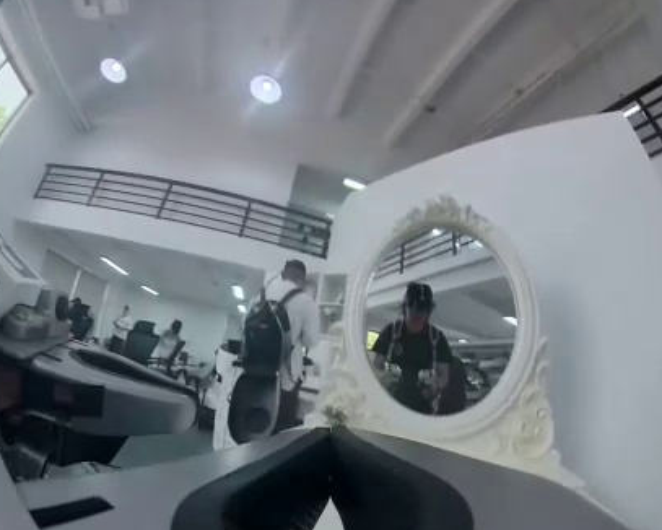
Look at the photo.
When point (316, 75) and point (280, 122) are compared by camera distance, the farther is point (280, 122).
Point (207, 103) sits 450 centimetres from the camera.
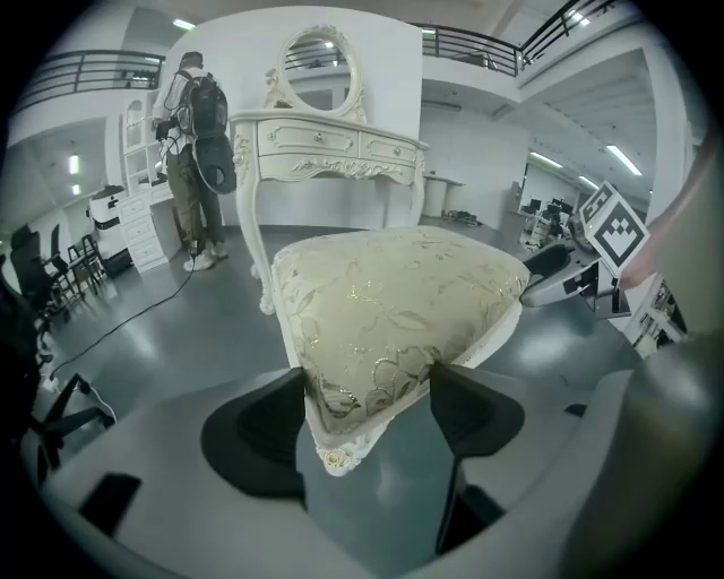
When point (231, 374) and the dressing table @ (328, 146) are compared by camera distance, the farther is the dressing table @ (328, 146).
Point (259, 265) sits 61 centimetres from the camera.
